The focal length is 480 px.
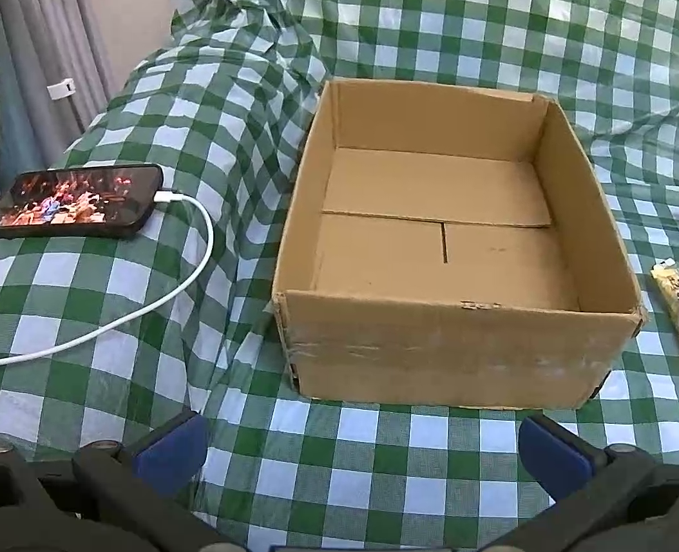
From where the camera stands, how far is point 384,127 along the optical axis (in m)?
0.583

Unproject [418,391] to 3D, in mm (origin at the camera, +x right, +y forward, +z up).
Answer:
(65, 386, -96)

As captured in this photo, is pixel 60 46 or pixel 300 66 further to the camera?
pixel 60 46

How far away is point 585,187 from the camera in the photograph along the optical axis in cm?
42.7

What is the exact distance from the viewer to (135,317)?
32.0 centimetres

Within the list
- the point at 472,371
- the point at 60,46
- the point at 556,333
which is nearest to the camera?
the point at 556,333

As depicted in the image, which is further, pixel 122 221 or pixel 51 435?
pixel 122 221

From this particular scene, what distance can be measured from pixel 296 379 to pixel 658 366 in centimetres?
36.3

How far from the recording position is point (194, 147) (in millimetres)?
440

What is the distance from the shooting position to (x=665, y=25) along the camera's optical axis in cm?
53.0

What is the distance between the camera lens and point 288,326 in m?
0.342

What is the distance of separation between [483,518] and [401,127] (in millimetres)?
454

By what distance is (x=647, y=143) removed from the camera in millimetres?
615

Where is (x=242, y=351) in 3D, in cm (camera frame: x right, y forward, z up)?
(-9.0, 43.5, -6.9)

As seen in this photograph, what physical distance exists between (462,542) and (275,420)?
7.38 inches

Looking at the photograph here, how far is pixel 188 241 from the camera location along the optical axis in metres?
0.389

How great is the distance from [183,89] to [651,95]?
645 mm
